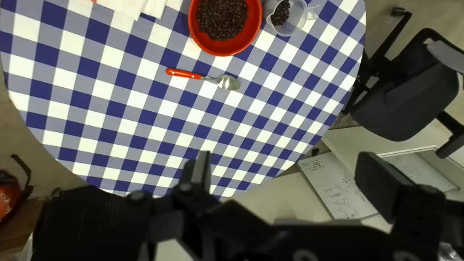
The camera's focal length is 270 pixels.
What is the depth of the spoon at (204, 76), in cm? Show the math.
Actual size ≈ 17.9 cm
Edges: (173, 68), (239, 85)
Apparent size = √((239 − 173)² + (85 − 68)²) = 68 px
Depth = focal length × actual size / apparent size = 270 × 17.9 / 68 = 71.1 cm
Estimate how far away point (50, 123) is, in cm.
64.9
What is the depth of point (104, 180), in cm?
79.2
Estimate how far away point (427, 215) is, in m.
0.092
